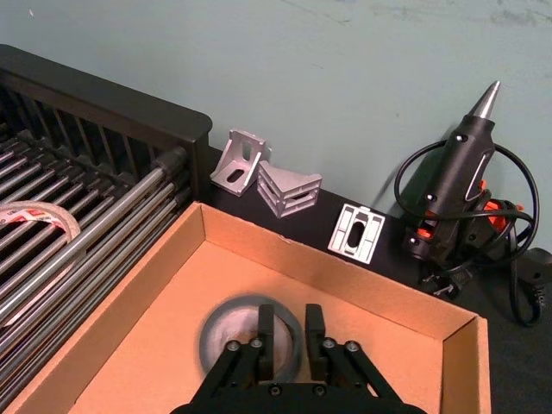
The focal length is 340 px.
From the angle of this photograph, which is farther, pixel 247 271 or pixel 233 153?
pixel 233 153

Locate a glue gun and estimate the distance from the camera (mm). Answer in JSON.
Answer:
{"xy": [457, 194], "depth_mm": 220}

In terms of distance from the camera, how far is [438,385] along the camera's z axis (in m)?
0.21

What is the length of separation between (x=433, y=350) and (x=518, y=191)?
0.14 metres

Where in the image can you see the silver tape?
(249, 335)

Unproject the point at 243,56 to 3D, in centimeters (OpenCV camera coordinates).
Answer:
(-2.9, -13.1, 28.4)

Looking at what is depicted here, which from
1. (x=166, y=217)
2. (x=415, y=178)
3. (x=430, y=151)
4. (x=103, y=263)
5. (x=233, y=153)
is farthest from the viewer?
(x=233, y=153)

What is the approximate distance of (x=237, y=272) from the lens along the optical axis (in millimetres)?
249

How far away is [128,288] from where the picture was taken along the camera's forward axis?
194 mm

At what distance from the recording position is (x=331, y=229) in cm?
28.8

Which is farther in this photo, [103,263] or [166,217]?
[166,217]

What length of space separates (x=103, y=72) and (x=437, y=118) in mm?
344

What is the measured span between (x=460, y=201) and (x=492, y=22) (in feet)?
0.35

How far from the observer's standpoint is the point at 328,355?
0.15m

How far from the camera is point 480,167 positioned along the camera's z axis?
0.21 metres

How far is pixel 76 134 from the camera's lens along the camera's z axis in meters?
0.28

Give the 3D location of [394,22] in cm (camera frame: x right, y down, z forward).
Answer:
(7.6, -12.4, 22.0)

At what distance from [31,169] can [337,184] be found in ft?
0.88

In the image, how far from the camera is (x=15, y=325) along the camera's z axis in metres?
0.15
